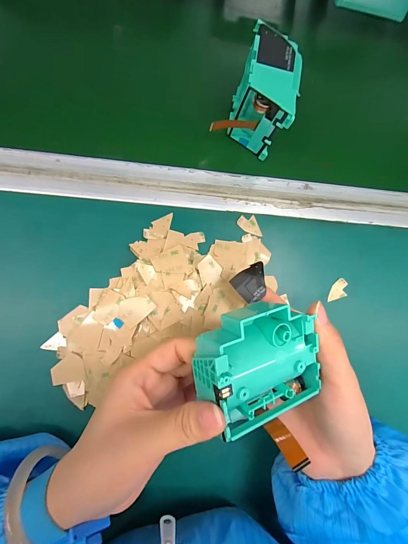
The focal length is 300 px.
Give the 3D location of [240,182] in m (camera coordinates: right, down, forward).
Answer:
(0.035, -0.086, 0.286)

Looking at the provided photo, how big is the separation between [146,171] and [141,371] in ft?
0.58

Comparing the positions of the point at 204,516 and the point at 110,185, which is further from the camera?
the point at 110,185

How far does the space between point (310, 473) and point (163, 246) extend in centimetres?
20.6

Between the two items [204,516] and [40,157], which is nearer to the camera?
[204,516]

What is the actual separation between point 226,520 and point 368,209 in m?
0.30

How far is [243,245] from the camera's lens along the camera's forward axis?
0.28m

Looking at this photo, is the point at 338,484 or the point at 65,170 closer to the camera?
the point at 338,484

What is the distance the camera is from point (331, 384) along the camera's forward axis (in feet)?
0.62

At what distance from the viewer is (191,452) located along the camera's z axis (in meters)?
0.28

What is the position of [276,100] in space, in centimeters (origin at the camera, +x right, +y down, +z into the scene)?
(5.4, -12.8, 22.1)

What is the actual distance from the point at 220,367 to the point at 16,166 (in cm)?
24.3

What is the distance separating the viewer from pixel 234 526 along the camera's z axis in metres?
0.21

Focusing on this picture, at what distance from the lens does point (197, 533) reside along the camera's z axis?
8.11 inches

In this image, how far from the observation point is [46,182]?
0.26 m

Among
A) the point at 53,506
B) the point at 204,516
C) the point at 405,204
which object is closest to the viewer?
the point at 53,506

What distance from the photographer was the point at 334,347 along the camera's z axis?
0.613 ft

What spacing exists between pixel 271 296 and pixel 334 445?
112mm

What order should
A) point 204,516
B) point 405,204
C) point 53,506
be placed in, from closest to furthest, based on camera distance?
point 53,506 → point 204,516 → point 405,204

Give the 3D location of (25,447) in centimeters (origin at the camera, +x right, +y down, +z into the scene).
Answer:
(-13.1, 12.9, 21.9)

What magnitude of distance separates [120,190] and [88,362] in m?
0.15

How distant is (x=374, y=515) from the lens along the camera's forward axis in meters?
0.19

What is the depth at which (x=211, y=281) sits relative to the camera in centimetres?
26.3
